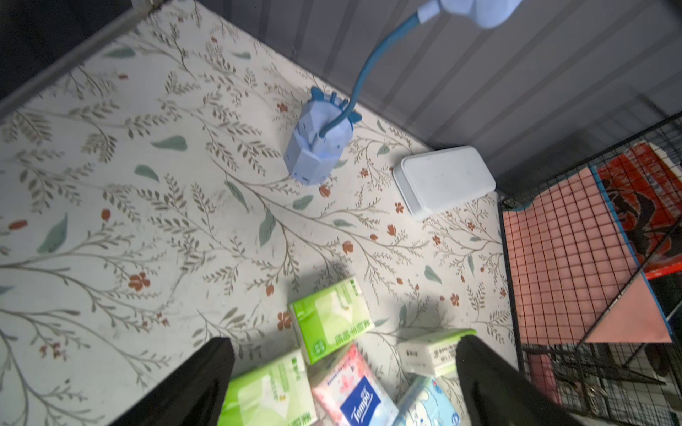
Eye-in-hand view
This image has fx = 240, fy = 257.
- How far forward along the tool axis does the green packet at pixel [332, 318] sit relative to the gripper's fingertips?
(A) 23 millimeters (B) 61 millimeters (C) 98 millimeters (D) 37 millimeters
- C
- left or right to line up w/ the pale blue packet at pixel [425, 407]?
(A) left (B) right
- B
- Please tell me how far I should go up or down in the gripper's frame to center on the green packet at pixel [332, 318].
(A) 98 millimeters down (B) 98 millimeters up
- A
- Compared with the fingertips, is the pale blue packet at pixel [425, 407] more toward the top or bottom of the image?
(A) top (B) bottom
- B
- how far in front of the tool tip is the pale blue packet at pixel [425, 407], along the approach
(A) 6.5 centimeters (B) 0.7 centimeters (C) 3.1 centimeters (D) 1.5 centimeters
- A
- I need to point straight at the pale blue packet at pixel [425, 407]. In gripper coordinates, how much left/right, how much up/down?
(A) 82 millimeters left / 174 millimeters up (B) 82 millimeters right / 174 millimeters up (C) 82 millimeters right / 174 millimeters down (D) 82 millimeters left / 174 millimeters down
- C
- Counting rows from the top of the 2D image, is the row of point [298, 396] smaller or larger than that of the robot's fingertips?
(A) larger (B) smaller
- A
